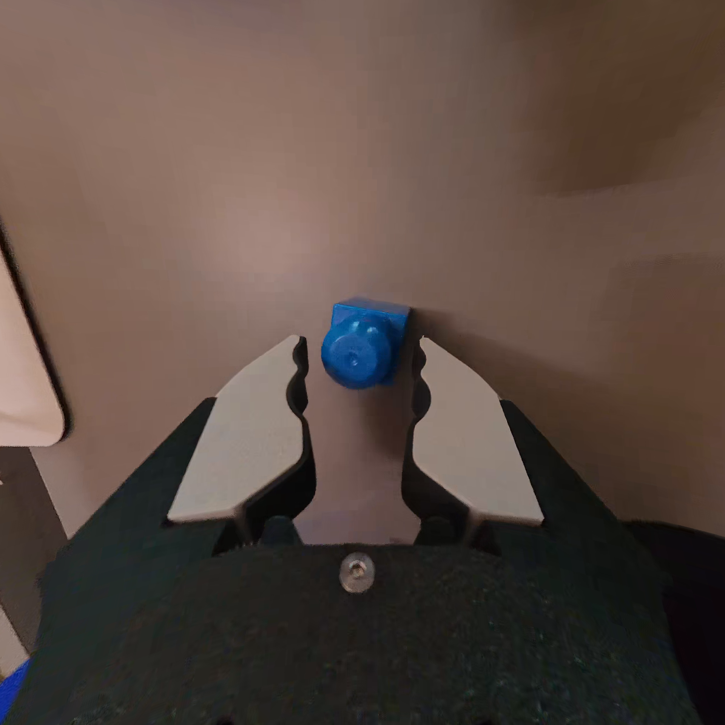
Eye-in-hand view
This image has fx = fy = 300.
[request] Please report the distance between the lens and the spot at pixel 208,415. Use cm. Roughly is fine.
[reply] It's 8 centimetres away.
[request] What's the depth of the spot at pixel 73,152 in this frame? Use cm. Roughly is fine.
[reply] Looks like 17 centimetres.
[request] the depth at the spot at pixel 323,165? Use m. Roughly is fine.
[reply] The depth is 0.15 metres.
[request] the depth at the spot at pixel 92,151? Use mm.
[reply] Somewhere near 169 millimetres.
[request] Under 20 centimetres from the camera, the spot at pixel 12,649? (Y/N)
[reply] N
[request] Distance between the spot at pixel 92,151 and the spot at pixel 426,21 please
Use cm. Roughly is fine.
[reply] About 18 centimetres apart.
